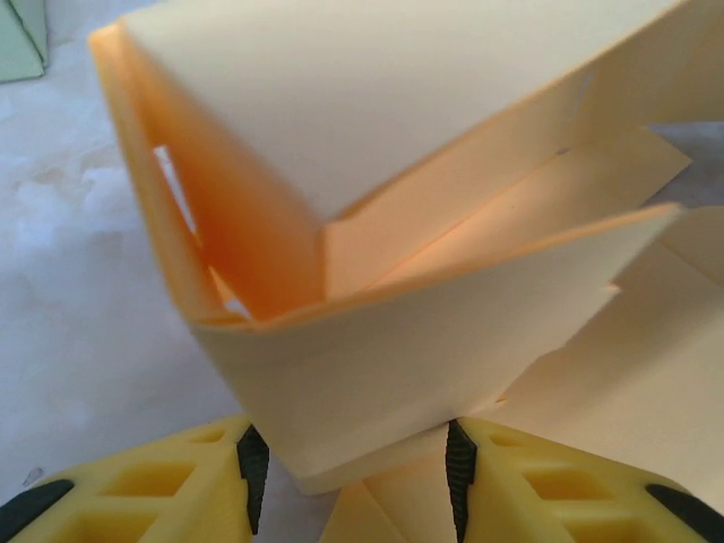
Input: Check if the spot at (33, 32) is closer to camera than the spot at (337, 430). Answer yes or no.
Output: No
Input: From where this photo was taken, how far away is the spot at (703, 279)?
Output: About 159 mm
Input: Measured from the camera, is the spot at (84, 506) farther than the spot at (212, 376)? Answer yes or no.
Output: No
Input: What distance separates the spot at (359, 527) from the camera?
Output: About 116 mm
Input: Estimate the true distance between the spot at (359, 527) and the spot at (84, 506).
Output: About 78 mm
